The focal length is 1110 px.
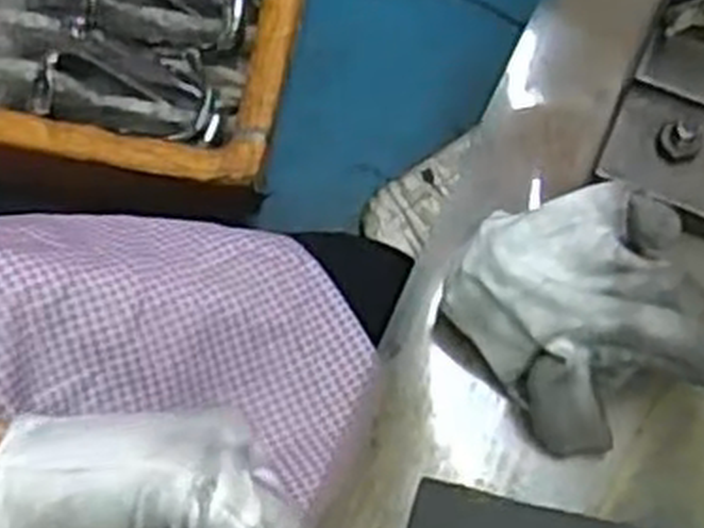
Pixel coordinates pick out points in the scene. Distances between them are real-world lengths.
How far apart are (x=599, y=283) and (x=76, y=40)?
18.28 inches

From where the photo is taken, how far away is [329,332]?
588mm

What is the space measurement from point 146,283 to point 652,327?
0.265m

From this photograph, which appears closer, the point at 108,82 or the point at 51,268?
the point at 51,268

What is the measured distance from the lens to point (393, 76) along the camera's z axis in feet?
4.493

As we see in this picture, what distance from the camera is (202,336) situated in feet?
1.820

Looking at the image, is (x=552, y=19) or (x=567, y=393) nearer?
(x=567, y=393)

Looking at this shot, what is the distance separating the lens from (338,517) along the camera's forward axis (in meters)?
0.425

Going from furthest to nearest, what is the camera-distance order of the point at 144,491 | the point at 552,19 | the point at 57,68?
the point at 57,68, the point at 552,19, the point at 144,491

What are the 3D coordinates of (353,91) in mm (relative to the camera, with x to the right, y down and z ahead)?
(2, -209, 1368)

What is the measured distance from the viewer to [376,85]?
1.367m

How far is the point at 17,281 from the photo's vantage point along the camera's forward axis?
0.507 m

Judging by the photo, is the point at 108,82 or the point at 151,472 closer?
the point at 151,472

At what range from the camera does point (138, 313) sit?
539 mm

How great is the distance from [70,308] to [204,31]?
311mm

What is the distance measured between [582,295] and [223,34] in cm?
45.8

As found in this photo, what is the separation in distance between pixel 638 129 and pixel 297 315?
210 mm

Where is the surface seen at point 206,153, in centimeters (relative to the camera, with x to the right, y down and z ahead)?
(-9.3, -7.0, 71.3)

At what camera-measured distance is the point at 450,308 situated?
41.4cm

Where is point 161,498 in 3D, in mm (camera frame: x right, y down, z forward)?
(-53, 66, 306)

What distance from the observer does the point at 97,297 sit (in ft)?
1.736

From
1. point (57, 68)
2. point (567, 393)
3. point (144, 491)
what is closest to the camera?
point (144, 491)
